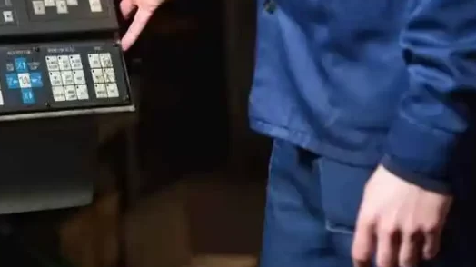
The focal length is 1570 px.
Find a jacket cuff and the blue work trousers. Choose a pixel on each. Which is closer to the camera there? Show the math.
Jacket cuff: pixel (420, 154), depth ≈ 199.5 cm
Blue work trousers: pixel (329, 235), depth ≈ 224.2 cm
Compare the depths: 199.5 < 224.2
Answer: jacket cuff
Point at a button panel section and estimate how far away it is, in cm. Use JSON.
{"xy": [0, 79], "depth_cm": 229.4}
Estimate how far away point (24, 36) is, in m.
2.338
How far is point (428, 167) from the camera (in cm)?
199.7
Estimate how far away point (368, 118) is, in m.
2.121
